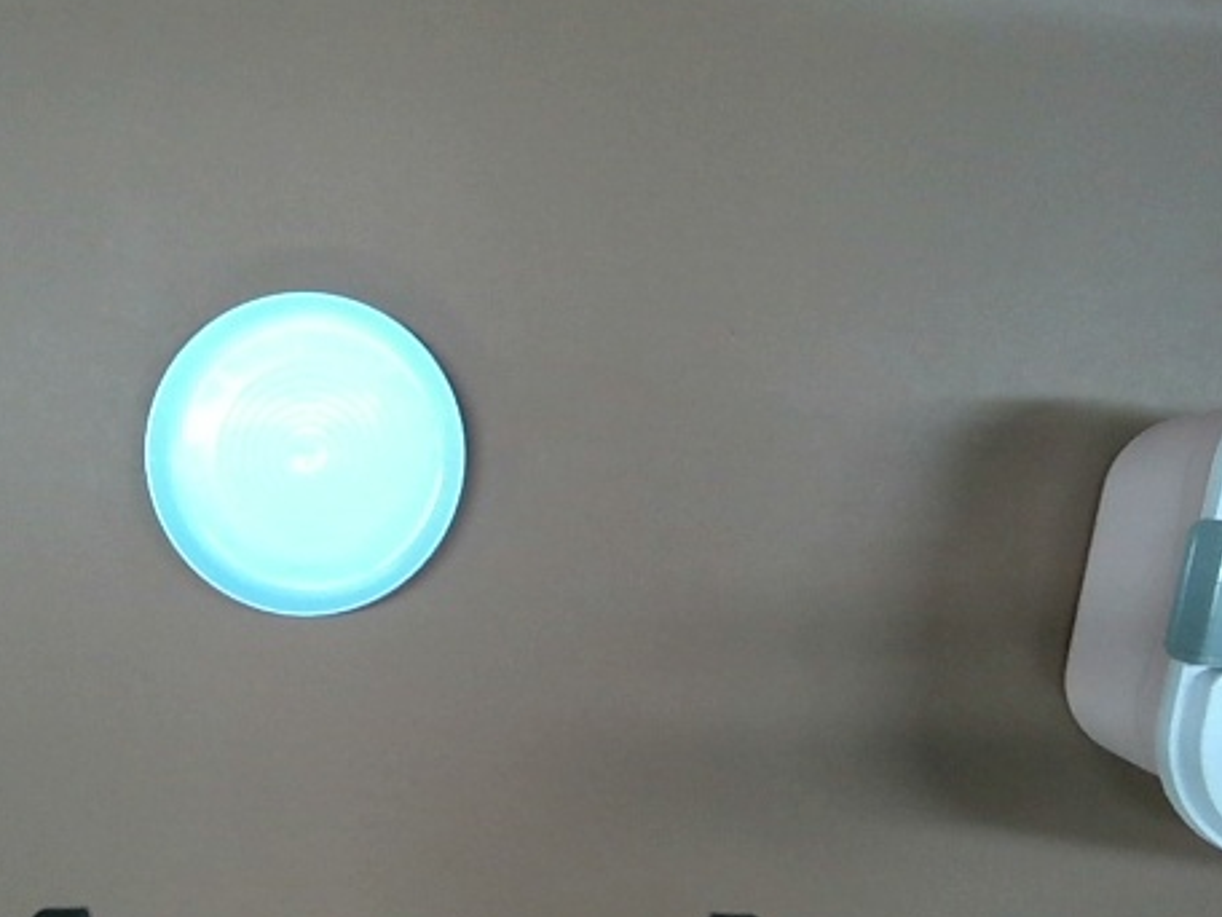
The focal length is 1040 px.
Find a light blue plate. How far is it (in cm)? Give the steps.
Position in the image: (304, 427)
Opposite edges: (305, 293), (305, 615)
Span in the image = 615 − 293 = 322 px
Physical span ≈ 18.5 cm
Depth = focal length × physical span ÷ span in the image = 1040 × 18.5 ÷ 322 = 59.8 cm
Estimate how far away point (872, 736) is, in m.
0.62
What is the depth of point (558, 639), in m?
0.62
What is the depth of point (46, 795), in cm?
63.9
